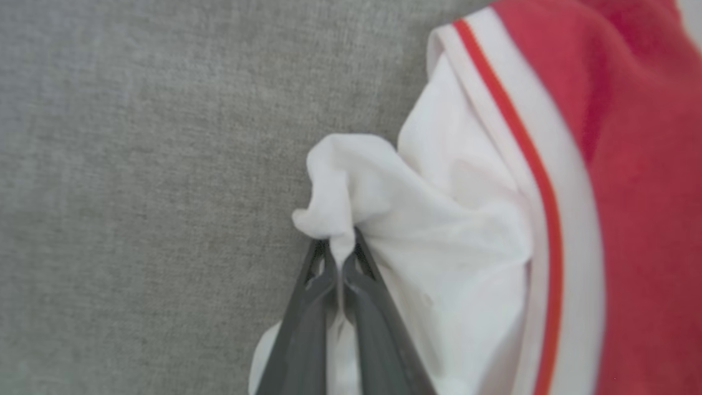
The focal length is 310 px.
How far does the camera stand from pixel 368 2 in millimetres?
94

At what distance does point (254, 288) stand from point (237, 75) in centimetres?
6.9

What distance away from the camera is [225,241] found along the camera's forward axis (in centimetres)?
9.9

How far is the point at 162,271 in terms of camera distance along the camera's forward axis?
0.099 metres

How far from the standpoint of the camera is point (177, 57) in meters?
0.090

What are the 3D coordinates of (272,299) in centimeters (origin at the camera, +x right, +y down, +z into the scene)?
(-2.6, 3.4, 10.3)

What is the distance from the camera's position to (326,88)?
9.5 cm

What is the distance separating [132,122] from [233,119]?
0.032 meters

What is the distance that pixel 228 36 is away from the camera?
9.0 cm

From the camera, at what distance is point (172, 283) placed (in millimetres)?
100

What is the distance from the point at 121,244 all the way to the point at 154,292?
0.019m

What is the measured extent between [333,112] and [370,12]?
33mm

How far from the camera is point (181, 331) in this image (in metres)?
0.102

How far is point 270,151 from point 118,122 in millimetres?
48

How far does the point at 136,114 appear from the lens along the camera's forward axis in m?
0.091

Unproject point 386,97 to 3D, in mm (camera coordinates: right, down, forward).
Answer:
(11, -33, 98)

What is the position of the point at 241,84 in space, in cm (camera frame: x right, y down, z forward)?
(-3.4, -3.5, 9.2)

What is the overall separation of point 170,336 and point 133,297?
18 millimetres
